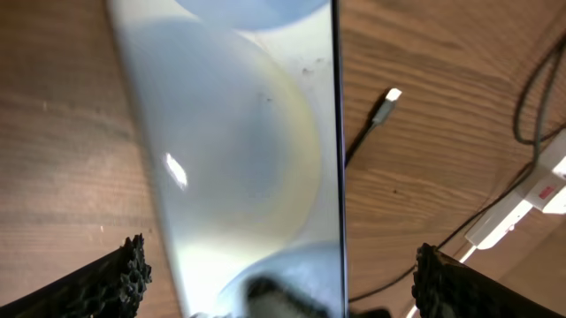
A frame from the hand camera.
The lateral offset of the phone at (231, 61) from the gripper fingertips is 1.1 inches left.
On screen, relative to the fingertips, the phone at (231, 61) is higher.
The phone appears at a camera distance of 6.2 inches.
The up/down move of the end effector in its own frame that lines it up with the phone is 2.0 inches up.
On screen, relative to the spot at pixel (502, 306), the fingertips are higher.
